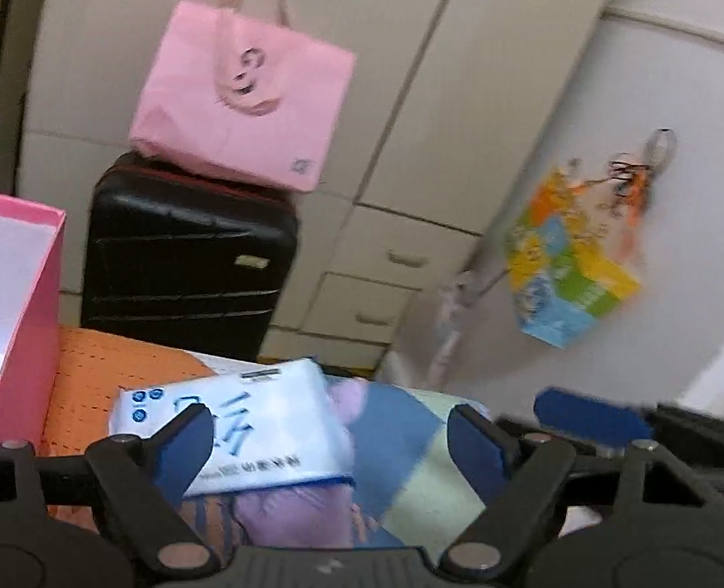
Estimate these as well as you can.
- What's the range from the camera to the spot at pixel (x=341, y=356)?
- It's 1.329 metres away.
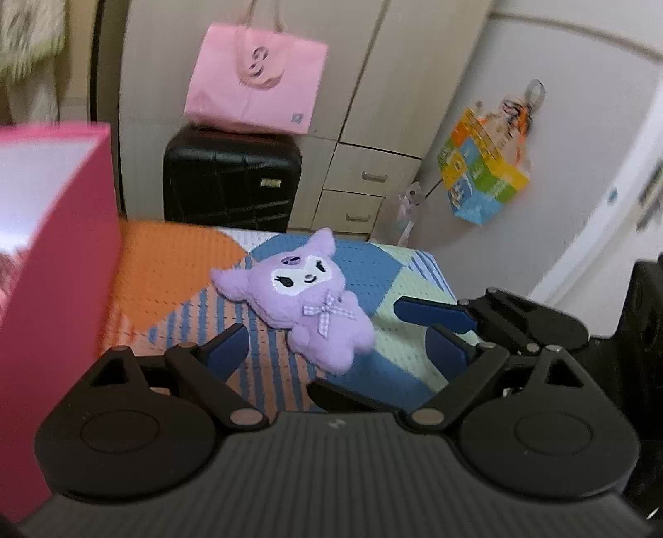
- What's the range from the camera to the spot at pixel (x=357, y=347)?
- It's 0.208 metres away.
